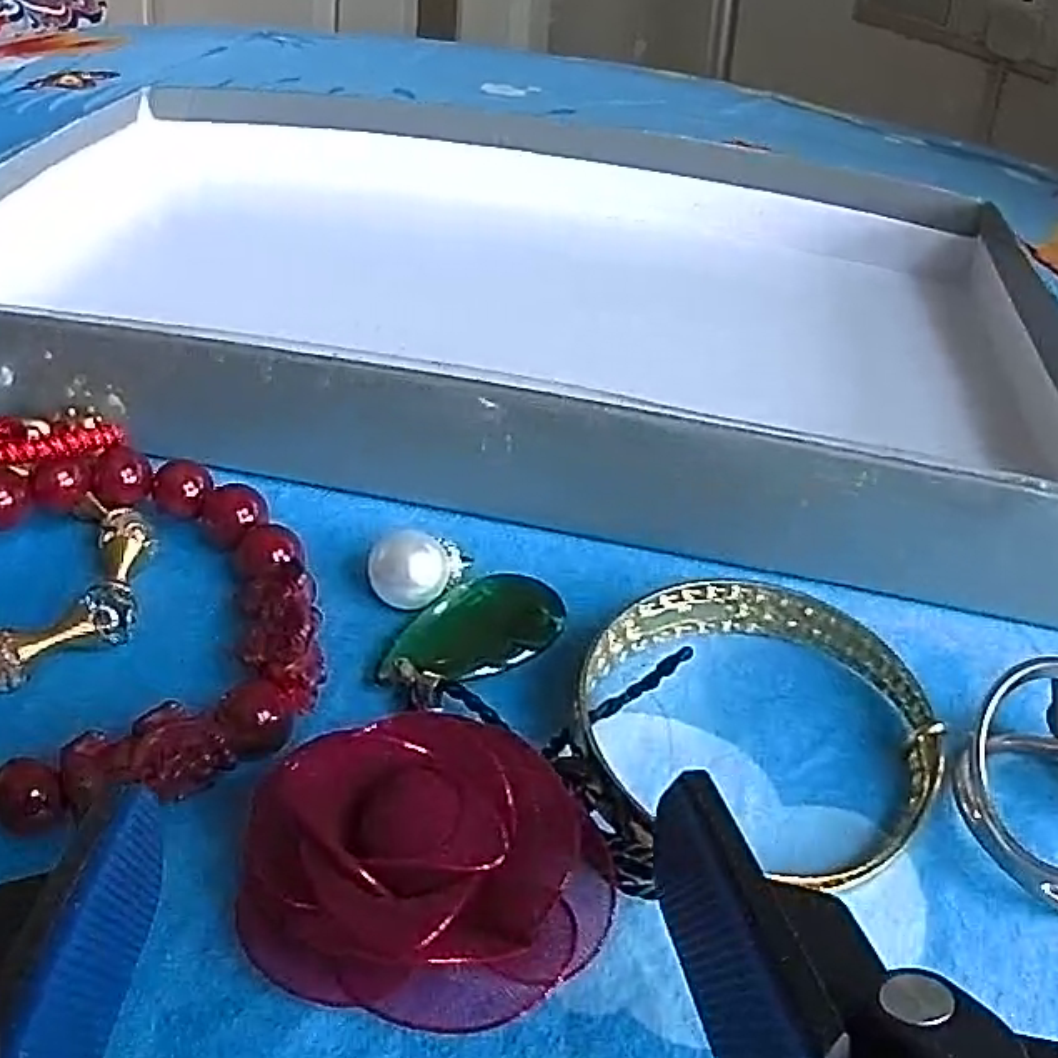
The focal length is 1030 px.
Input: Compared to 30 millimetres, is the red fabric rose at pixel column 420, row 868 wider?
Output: Yes.
